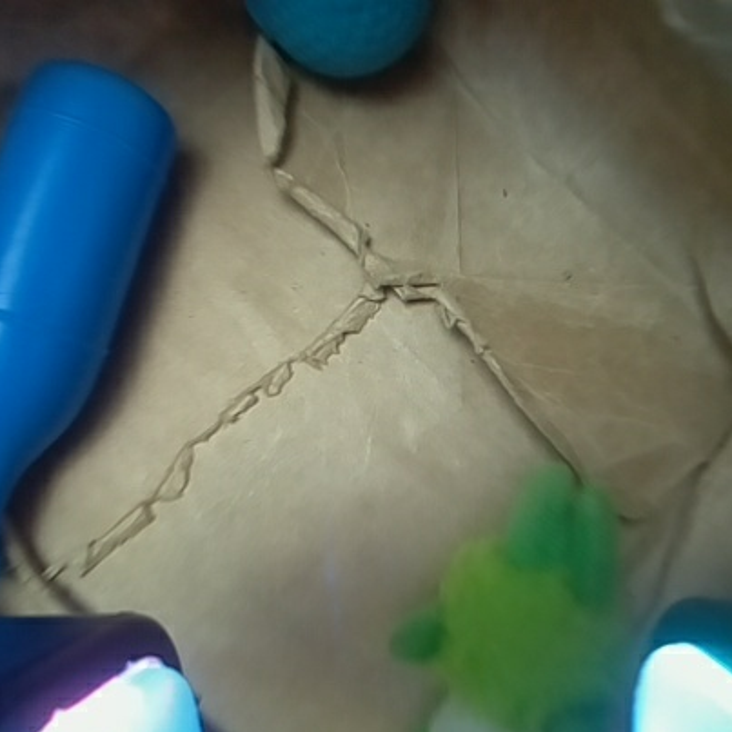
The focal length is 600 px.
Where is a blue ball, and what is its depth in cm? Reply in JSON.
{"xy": [338, 37], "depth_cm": 12.1}
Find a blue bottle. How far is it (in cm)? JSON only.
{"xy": [68, 204], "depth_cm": 11.5}
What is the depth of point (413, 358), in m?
0.141
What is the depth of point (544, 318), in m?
0.143
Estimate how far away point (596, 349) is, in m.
0.143
